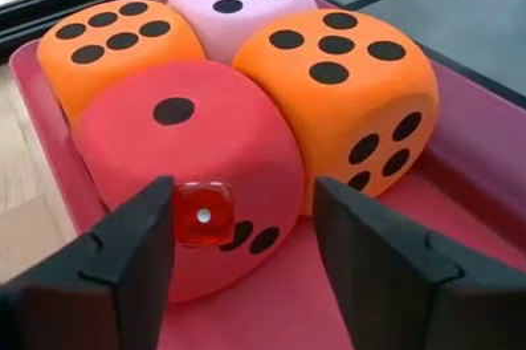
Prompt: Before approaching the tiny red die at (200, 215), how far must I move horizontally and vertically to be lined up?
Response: 1.3 centimeters left / 0.2 centimeters down.

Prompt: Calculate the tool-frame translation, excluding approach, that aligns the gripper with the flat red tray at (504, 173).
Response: 13.2 centimeters right / 4.0 centimeters down.

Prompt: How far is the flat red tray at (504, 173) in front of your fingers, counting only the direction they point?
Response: Approximately 9.0 centimeters.

